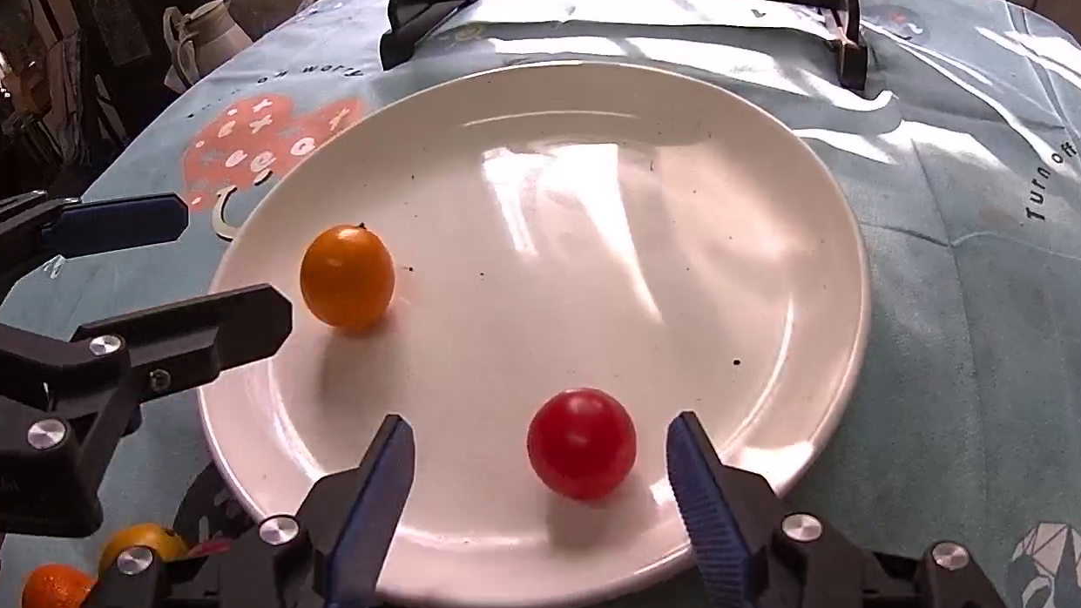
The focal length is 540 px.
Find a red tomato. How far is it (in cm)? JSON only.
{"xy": [582, 437], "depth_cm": 13.6}
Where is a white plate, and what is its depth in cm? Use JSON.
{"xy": [630, 233], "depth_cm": 21.9}
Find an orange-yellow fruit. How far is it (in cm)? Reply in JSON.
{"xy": [344, 273], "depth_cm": 18.7}
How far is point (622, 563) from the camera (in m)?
0.115
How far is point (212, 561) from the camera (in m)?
0.068
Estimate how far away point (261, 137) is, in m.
0.335
